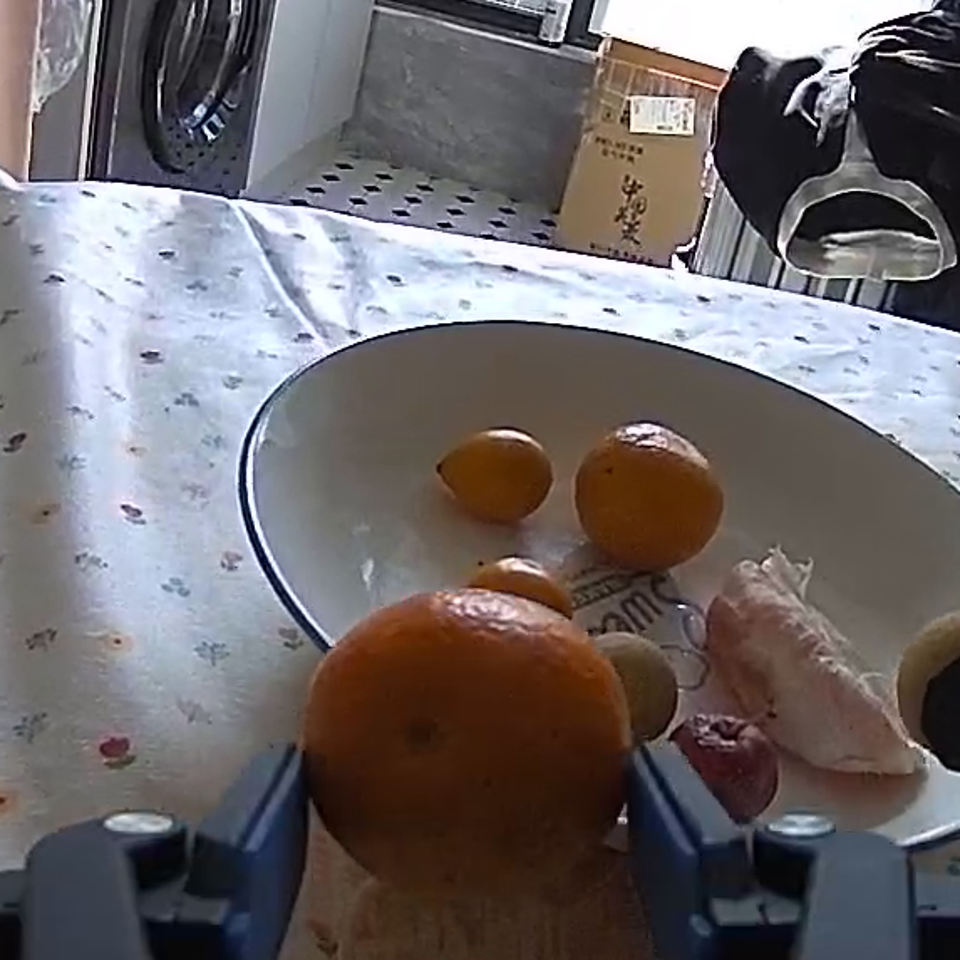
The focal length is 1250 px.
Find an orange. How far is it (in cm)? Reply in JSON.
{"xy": [464, 721], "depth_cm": 13.4}
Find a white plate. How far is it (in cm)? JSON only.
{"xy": [352, 525], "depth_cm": 30.7}
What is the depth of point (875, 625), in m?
0.329
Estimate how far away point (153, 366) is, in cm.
38.1
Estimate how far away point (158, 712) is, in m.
0.252
